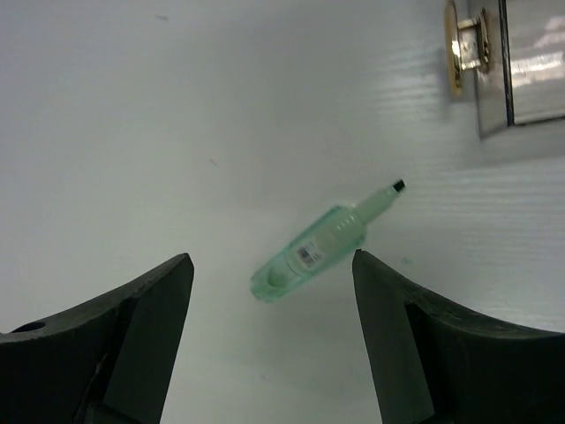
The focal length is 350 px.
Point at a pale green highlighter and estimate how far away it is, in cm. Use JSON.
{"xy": [338, 233], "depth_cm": 20.6}
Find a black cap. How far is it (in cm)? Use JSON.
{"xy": [399, 185], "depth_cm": 19.5}
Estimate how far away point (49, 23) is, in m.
0.28
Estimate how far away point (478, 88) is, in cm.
17.4
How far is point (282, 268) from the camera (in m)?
0.23
